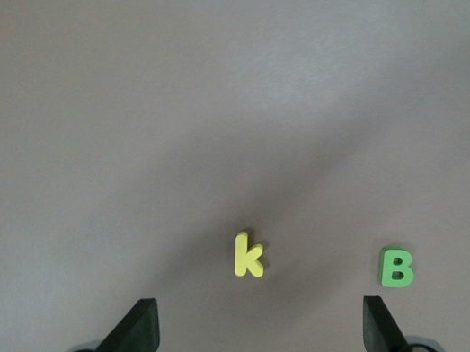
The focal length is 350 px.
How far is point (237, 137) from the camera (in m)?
0.260
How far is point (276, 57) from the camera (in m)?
0.252
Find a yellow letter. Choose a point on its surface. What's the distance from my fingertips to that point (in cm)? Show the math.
Where the fingertips would meet: at (261, 302), depth ≈ 16.4 cm
Yellow letter: at (247, 257), depth ≈ 26.7 cm
Forward = object depth - fingertip depth = 26.7 - 16.4 = 10.3 cm
Right of the fingertips ≈ -1.7 cm
Down from the fingertips ≈ 0.3 cm
Straight-line distance = √(forward² + right² + down²) = √(10.3² + (-1.7)² + 0.3²) = 10.4 cm
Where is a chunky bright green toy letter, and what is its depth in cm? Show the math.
Position in the image: (396, 275)
Opposite edges: (381, 267), (409, 267)
Span in the image = 409 - 381 = 28 px
True span ≈ 2.2 cm
Distance from the camera = focal length × true span / span in the image = 350 × 2.2 / 28 = 27.5 cm
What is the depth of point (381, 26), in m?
0.250
